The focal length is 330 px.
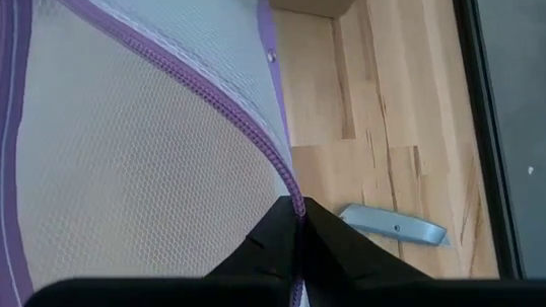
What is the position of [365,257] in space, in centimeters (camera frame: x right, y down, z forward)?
(1.8, 2.1, 6.5)

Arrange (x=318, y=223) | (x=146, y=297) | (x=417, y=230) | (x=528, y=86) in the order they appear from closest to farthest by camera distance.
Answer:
(x=146, y=297), (x=318, y=223), (x=417, y=230), (x=528, y=86)

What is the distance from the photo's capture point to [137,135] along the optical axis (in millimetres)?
128

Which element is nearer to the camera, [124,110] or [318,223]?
[318,223]

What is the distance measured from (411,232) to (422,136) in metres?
0.129

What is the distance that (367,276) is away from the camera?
0.058 metres

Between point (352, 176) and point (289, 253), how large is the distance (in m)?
0.337

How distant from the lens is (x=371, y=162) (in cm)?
40.2

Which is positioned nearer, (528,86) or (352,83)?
(352,83)

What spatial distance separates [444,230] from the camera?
15.75 inches

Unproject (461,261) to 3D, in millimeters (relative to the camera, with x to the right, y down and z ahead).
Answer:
(244, 141, 424)

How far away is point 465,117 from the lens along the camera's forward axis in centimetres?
45.5

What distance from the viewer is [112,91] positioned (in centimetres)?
13.3

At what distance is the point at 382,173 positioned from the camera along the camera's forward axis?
40.5 centimetres

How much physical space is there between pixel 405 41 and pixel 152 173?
1.370 feet

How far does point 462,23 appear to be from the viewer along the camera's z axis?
0.473 metres

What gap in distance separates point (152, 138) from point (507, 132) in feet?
6.689
